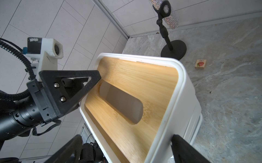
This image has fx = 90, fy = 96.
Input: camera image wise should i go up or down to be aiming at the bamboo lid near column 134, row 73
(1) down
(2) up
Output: (2)
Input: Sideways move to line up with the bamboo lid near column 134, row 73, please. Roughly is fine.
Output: right by 1 cm
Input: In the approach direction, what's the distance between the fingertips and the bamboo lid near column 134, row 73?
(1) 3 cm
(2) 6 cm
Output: (2)
